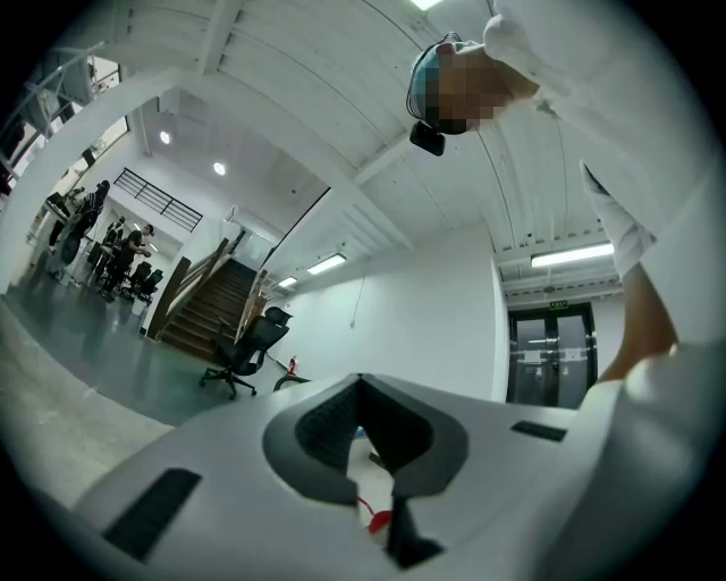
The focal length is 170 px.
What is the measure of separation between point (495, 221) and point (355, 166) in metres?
1.736

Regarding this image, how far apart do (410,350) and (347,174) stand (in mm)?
1924

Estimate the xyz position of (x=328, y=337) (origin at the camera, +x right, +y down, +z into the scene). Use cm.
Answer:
(-63.0, 82.3, 293.7)

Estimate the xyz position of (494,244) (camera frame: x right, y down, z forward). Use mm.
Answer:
(1791, -645, 1988)

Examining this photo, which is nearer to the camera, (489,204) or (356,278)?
(489,204)

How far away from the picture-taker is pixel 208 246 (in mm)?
2678

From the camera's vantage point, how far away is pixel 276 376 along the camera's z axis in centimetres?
283.1

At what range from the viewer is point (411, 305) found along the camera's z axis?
78.27 inches

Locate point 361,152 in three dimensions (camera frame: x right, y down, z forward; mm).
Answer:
(-27, -1365, 1414)

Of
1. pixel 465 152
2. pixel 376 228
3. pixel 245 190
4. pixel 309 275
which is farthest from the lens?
pixel 245 190

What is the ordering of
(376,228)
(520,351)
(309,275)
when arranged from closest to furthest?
(376,228) < (520,351) < (309,275)

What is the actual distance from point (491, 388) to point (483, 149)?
200.4cm

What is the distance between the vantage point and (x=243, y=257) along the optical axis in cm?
594.7

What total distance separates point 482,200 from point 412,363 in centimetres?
191.3

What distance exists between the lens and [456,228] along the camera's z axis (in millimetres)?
1960

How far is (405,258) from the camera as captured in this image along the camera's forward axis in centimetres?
240.4

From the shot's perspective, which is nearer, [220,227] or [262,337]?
[262,337]

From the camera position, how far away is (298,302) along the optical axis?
467.8 centimetres

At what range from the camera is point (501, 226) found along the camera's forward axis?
5.576 ft

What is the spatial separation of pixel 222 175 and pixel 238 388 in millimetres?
6850

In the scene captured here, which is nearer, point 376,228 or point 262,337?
point 262,337

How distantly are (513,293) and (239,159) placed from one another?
8292mm

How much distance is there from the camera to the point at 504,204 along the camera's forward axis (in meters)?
1.450
